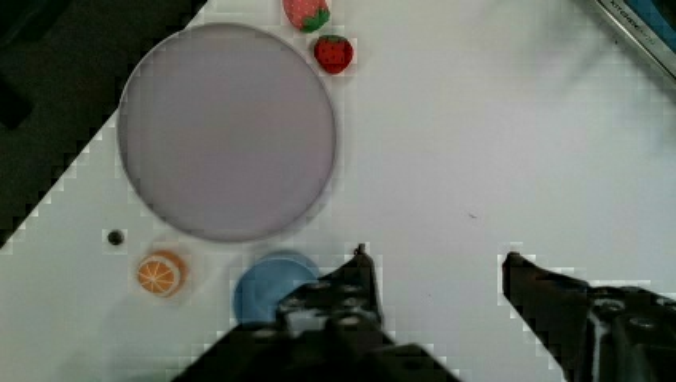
What's the distance to the point at column 294, row 245 from the camera position in cm? Digits only.

54.9

Camera distance of the point at column 295, row 343 in cm? Digits only.

10.9

depth of the point at column 225, row 366
Use cm. Digits only.

9.2

Taking depth into account, what's the distance between the point at column 294, row 245 and the point at column 549, row 279 in cm? Digits only.

41.7

